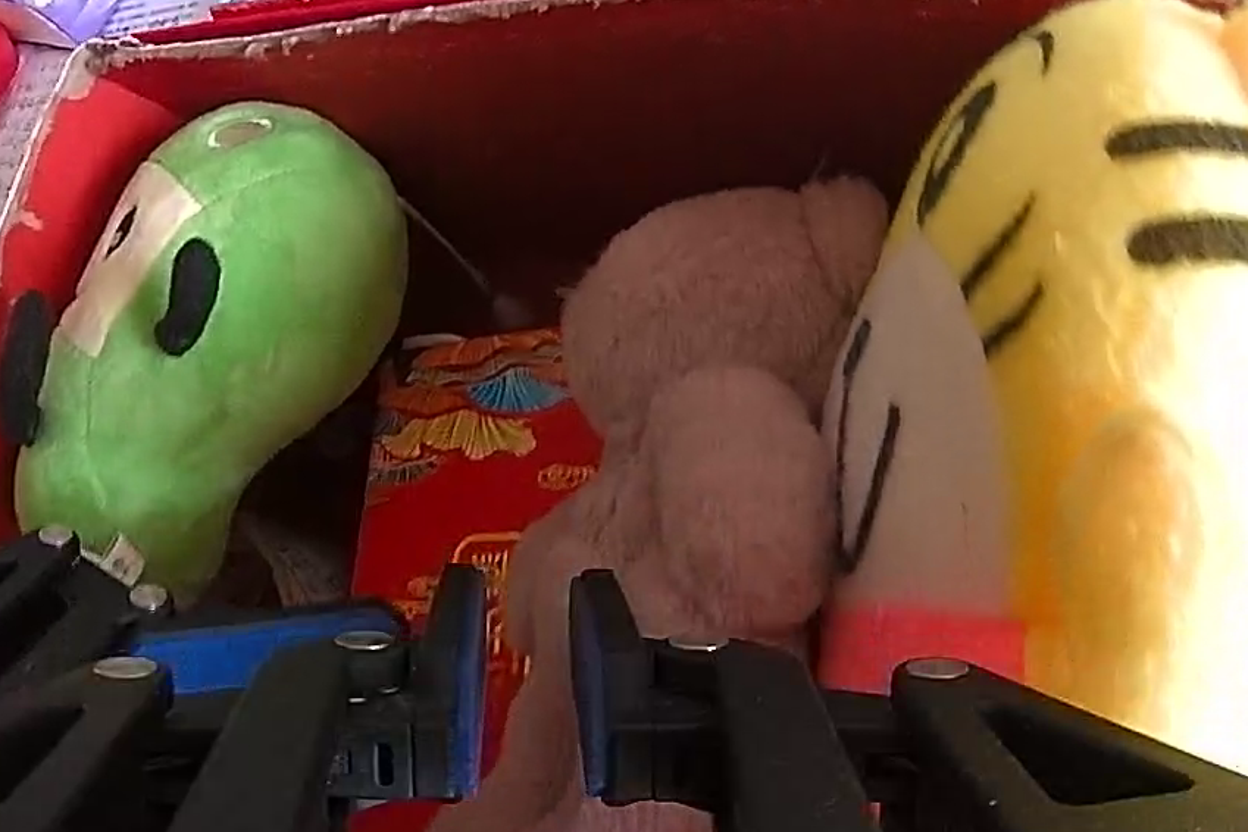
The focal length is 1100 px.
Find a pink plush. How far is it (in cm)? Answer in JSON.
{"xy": [706, 327], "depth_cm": 18.4}
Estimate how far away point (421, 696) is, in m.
0.096
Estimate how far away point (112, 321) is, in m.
0.232
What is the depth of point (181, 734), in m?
0.083
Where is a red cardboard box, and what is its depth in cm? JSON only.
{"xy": [534, 100], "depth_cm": 22.8}
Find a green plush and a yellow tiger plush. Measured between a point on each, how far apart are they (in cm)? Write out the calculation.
Green plush: pixel (249, 266), depth ≈ 23.1 cm
Yellow tiger plush: pixel (1098, 399), depth ≈ 9.8 cm
Gap across the image ≈ 11.8 cm
Depth gap = 23.1 − 9.8 = 13.3 cm
Straight-line distance = √(gap across the image² + depth gap²) = √(11.8² + 13.3²) = 17.8 cm
